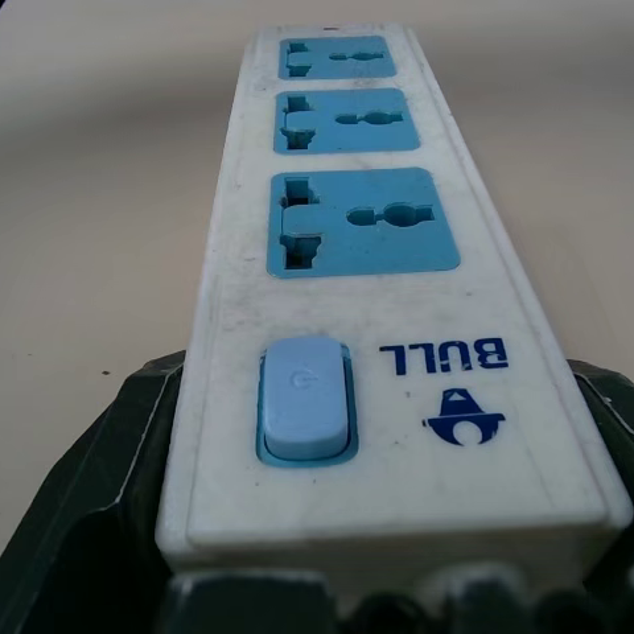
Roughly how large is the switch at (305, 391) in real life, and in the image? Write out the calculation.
Actual span ≈ 1.6 cm
Endpoints: (305, 337), (305, 460)
Apparent span = 460 − 337 = 123 px
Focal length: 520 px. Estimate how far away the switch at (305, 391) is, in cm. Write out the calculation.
Distance from the camera = focal length × actual span ÷ apparent span = 520 × 1.6 ÷ 123 = 6.8 cm
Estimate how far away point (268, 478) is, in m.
0.06
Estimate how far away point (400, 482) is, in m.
0.06
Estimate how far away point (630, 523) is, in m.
0.06
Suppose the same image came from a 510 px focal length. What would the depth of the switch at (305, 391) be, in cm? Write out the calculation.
Distance from the camera = focal length × actual span ÷ apparent span = 510 × 1.6 ÷ 123 = 6.6 cm
